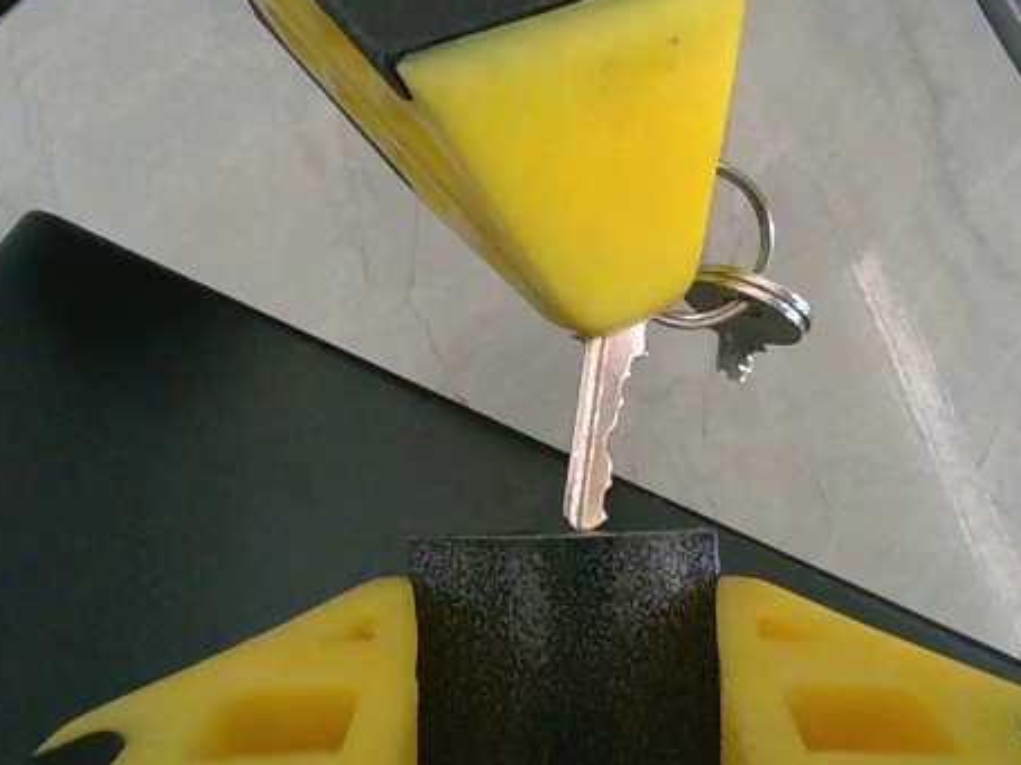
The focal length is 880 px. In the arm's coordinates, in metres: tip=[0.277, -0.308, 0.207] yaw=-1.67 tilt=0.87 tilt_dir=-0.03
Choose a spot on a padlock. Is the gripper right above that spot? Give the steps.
Padlock: at (566, 660)
Where the gripper would land: (571, 636)
Gap right in the image ≈ 0.000 m
Gap up in the image ≈ -0.003 m
Image right, in the arm's axes = (cos(yaw), sin(yaw)) = (cos(-1.67), sin(-1.67)) = (-0.099, -0.995)
Image up, in the arm's axes = (-sin(yaw), cos(yaw)) = (0.995, -0.099)
Move = gap right * image right + gap up * image up = 0.000 * (-0.099, -0.995) + (-0.003) * (0.995, -0.099) = (-0.003, 0.000) m
New position = tip + move = (0.277, -0.308) + (-0.003, 0.000) = (0.274, -0.308) m
Distance to move = sqrt((-0.003)^2 + 0.000^2) = 0.003 m
Lined up (within 0.02 m)? 0.003 < 0.02, so yes
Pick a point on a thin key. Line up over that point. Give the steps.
Thin key: at (600, 425)
Where the gripper would land: (571, 636)
Gap right in the image ≈ 0.004 m
Gap up in the image ≈ 0.020 m
Image right, in the arm's axes = (cos(yaw), sin(yaw)) = (cos(-1.67), sin(-1.67)) = (-0.099, -0.995)
Image up, in the arm's axes = (-sin(yaw), cos(yaw)) = (0.995, -0.099)
Move = gap right * image right + gap up * image up = 0.004 * (-0.099, -0.995) + 0.020 * (0.995, -0.099) = (0.020, -0.006) m
New position = tip + move = (0.277, -0.308) + (0.020, -0.006) = (0.297, -0.314) m
Distance to move = sqrt(0.020^2 + (-0.006)^2) = 0.021 m
Lined up already (within 0.02 m)? 0.021 >= 0.02, so no
